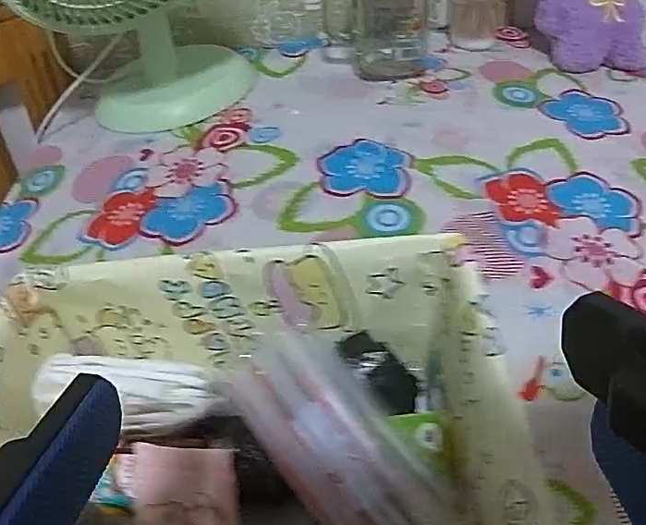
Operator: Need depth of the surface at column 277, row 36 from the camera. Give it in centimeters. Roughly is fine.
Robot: Roughly 65 cm from the viewpoint.
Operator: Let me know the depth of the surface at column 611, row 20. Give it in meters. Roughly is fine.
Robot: Depth: 0.50 m.
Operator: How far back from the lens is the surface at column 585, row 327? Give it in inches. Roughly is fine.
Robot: The surface at column 585, row 327 sits about 4 in away.
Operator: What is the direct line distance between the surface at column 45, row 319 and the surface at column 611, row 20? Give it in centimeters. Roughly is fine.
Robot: roughly 57 cm
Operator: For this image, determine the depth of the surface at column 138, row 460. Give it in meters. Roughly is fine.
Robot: It's about 0.20 m away.
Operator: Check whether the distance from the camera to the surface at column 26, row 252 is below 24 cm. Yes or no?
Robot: no
